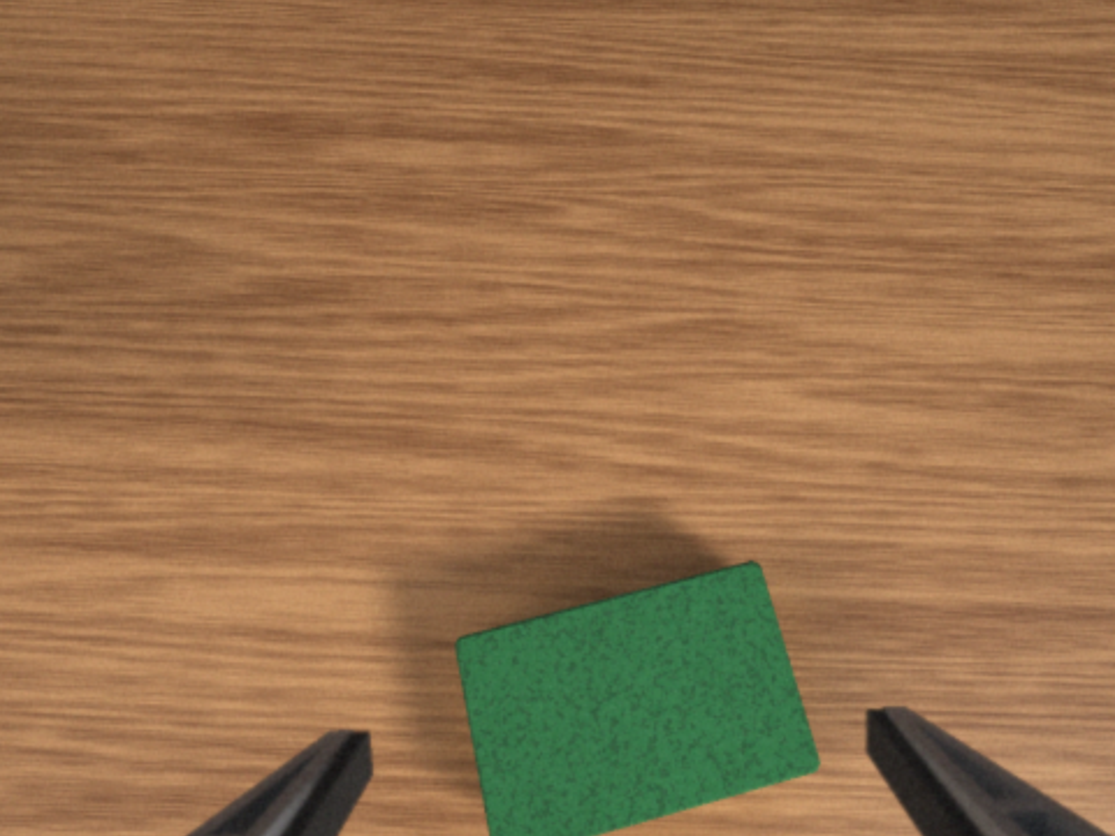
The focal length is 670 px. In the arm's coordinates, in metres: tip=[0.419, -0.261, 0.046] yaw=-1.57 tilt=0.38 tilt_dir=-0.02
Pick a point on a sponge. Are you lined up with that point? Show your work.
Sponge: at (631, 709)
Going straight down, the gripper lands at: (616, 683)
Offset right in the picture ≈ 0.004 m
Offset up in the picture ≈ -0.007 m
Picture right, in the arm's axes = (cos(yaw), sin(yaw)) = (cos(-1.57), sin(-1.57)) = (0.001, -1.000)
Picture up, in the arm's axes = (-sin(yaw), cos(yaw)) = (1.000, 0.001)
Move = offset right * picture right + offset up * picture up = 0.004 * (0.001, -1.000) + (-0.007) * (1.000, 0.001) = (-0.007, -0.004) m
New position = tip + move = (0.419, -0.261) + (-0.007, -0.004) = (0.412, -0.265) m
Distance to move = sqrt((-0.007)^2 + (-0.004)^2) = 0.008 m
Lined up (within 0.02 m)? 0.008 < 0.02, so yes
